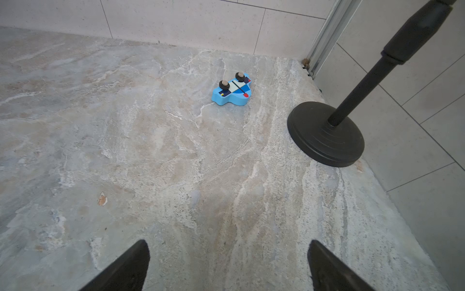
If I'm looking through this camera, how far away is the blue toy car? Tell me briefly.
Depth: 0.255 m.
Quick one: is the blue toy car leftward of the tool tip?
Nope.
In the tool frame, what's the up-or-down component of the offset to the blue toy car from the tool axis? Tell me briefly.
Should be 0.056 m up.
